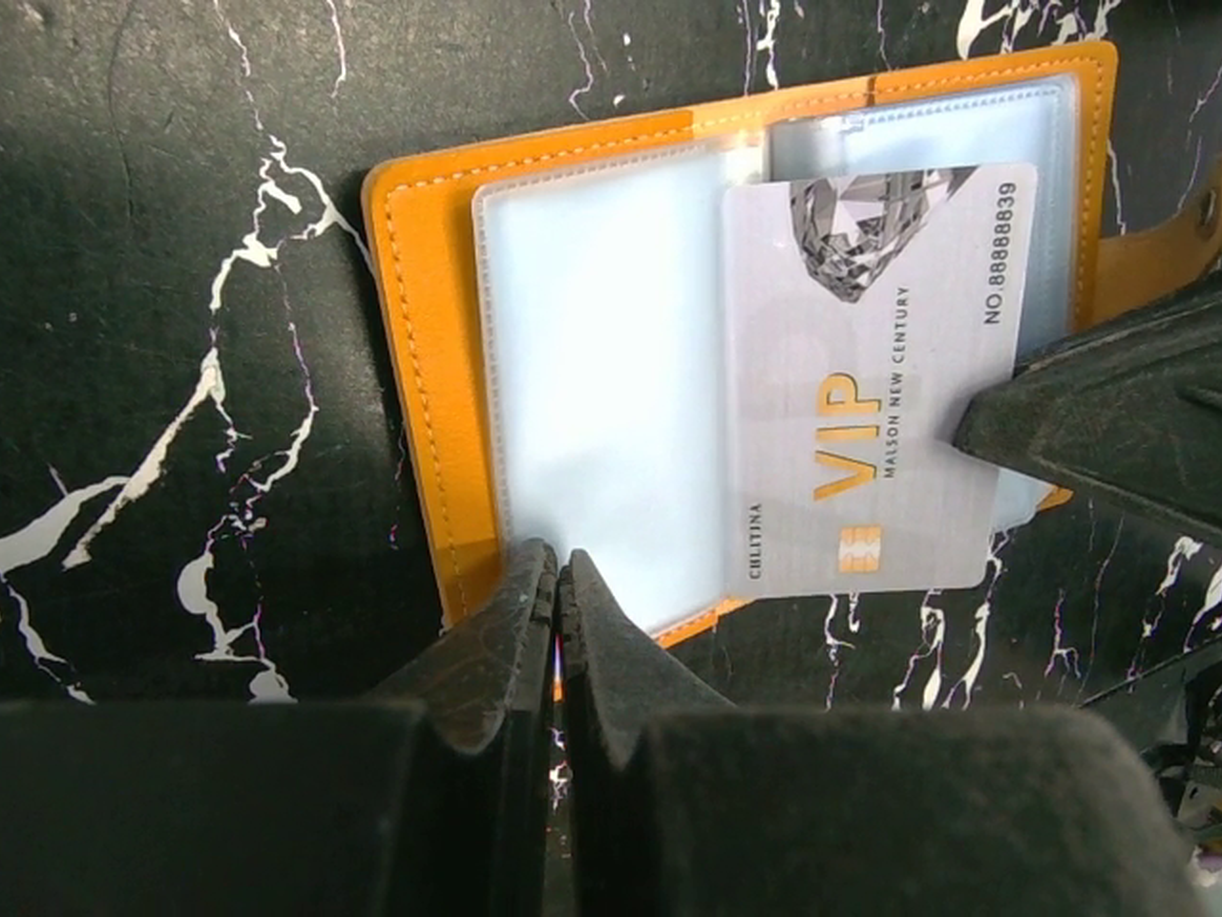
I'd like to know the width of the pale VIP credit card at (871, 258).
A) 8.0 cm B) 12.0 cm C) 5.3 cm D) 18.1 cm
C) 5.3 cm
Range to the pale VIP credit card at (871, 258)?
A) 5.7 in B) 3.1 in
A) 5.7 in
